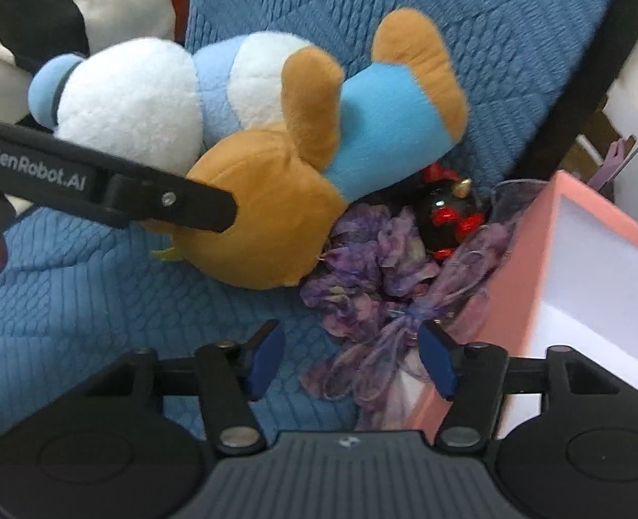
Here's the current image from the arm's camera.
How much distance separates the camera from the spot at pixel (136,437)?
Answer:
About 0.055m from the camera.
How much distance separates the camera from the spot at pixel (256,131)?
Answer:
About 0.194m from the camera.
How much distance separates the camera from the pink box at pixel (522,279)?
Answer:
About 0.169m from the camera.
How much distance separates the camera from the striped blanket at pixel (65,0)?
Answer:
About 0.225m from the camera.
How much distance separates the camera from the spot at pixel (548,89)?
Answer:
About 0.180m from the camera.
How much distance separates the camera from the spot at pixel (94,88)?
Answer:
About 0.208m from the camera.
